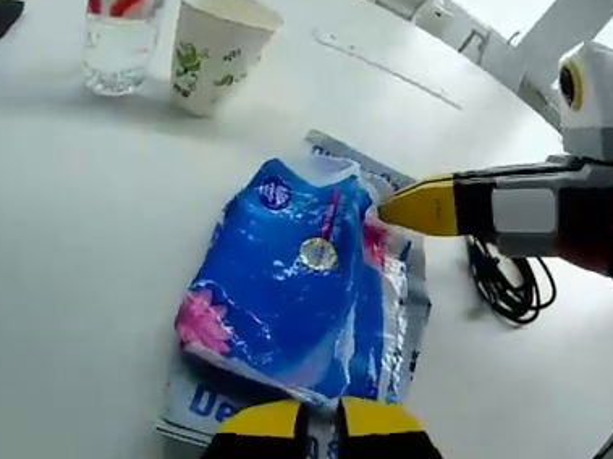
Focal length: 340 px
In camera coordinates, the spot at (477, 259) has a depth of 25.7 centimeters.
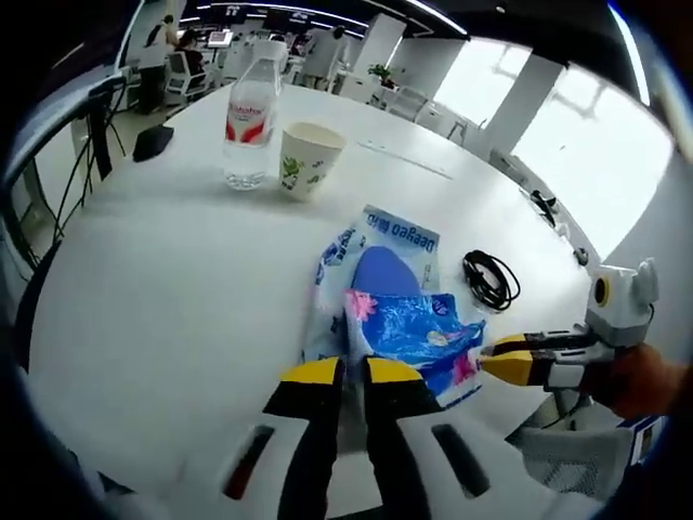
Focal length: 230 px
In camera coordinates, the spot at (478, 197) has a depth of 55.7 centimeters.
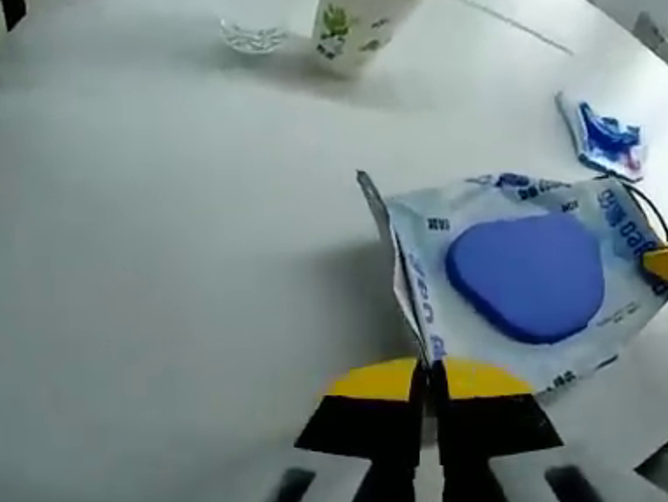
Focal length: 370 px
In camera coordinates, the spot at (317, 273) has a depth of 18.7 centimeters.
